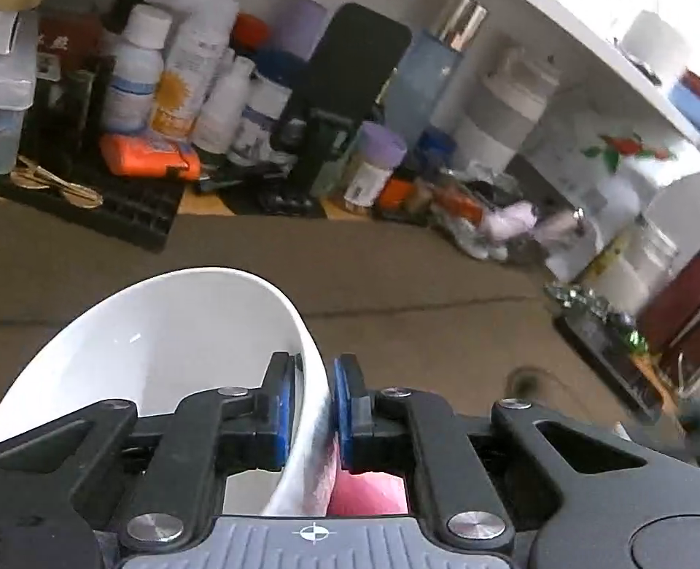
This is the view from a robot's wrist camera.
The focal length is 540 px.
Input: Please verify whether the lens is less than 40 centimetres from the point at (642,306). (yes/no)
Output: no
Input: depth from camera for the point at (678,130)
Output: ~55.1 centimetres
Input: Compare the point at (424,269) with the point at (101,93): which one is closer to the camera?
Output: the point at (101,93)
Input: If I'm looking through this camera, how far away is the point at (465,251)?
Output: ~51.4 centimetres
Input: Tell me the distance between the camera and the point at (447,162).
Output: ~55.3 centimetres
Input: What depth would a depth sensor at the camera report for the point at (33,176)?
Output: ~27.1 centimetres
